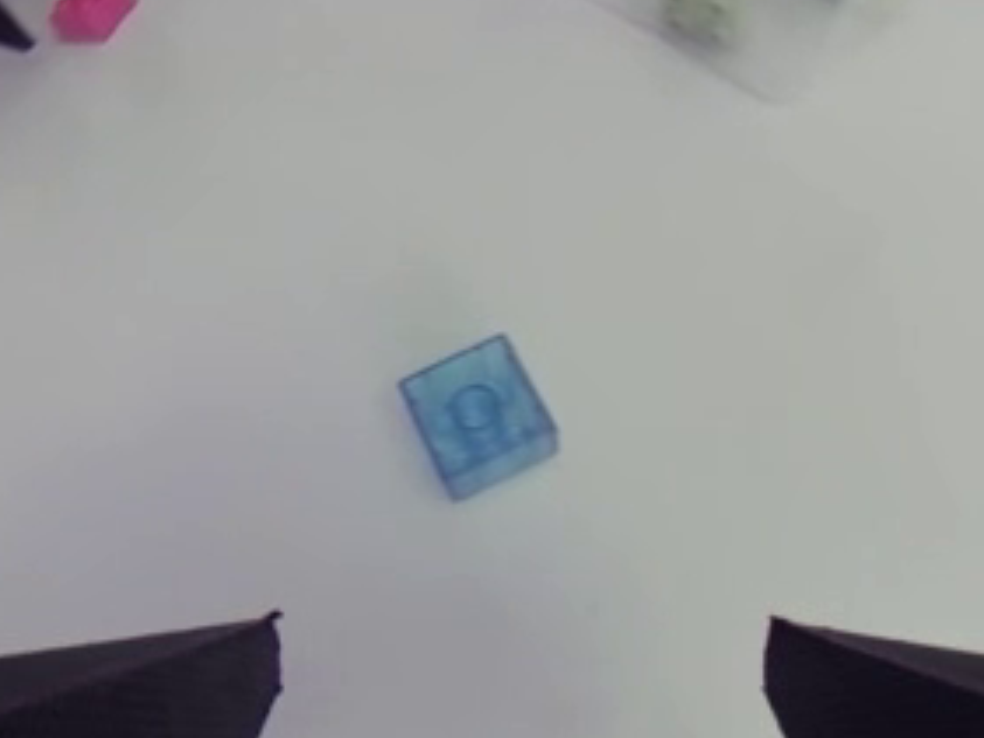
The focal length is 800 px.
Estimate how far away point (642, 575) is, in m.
0.21
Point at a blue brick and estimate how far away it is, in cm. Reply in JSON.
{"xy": [474, 400], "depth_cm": 20.5}
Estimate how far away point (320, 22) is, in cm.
29.5
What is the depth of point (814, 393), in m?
0.22
